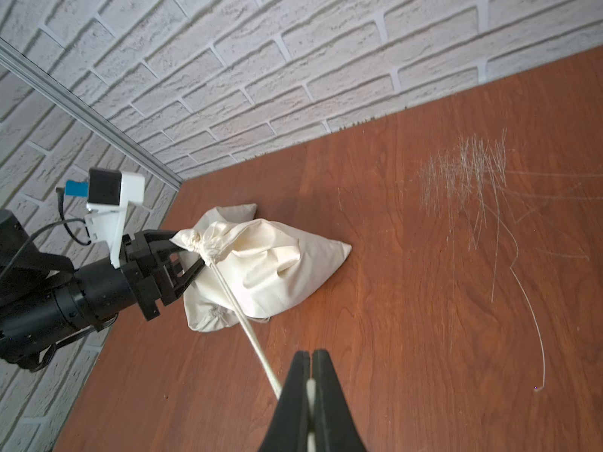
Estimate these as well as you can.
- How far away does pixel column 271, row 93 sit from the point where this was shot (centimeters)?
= 56.1
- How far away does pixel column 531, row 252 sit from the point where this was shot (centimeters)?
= 27.9
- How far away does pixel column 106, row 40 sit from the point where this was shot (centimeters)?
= 54.9
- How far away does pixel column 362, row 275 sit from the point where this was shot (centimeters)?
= 37.8
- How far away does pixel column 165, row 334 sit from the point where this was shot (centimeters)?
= 55.8
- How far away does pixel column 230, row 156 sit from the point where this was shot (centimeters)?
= 75.5
